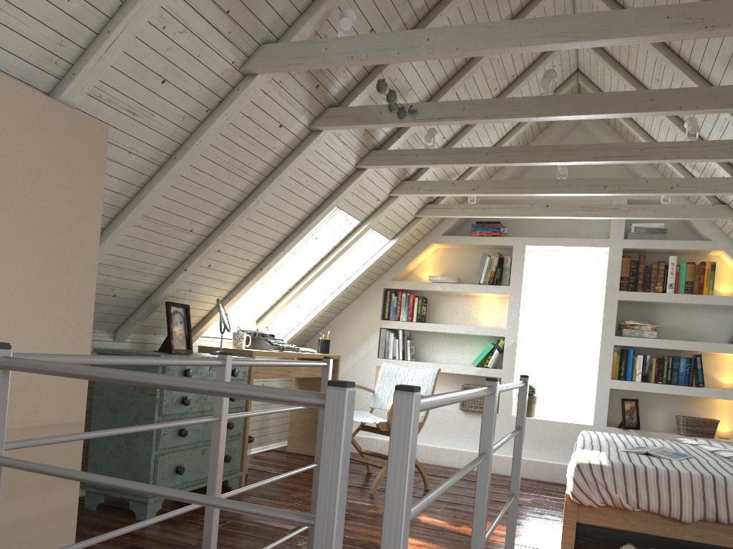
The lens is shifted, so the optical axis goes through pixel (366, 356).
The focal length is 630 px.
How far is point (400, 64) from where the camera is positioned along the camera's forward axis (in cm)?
297

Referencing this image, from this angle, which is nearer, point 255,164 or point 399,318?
point 255,164

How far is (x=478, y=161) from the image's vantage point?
3251 millimetres

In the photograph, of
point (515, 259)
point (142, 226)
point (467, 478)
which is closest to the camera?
point (142, 226)

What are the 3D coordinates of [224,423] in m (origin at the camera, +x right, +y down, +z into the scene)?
(-0.43, 0.20, 1.90)

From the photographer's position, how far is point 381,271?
17.0 feet

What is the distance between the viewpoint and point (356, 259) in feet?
15.8

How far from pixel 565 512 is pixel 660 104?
5.94 ft

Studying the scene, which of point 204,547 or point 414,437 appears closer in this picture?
point 414,437

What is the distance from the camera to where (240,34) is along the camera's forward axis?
2.23m

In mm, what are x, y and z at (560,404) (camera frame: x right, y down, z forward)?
(1556, 391, 5040)

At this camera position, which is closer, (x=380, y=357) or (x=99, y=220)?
(x=99, y=220)

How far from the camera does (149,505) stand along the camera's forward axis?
113 inches

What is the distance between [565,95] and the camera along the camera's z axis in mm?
2531

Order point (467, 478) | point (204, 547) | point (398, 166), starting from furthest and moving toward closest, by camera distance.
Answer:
point (467, 478) → point (398, 166) → point (204, 547)

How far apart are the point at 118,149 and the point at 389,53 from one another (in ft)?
3.41

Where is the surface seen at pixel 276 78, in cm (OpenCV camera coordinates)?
(-36, -112, 253)

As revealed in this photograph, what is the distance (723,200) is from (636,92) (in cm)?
190

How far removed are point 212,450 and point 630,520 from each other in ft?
6.63

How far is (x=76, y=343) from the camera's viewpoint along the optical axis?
207 centimetres

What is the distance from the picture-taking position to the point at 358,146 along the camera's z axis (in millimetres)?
3348

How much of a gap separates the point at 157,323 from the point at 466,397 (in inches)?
107

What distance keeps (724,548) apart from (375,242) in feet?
9.78
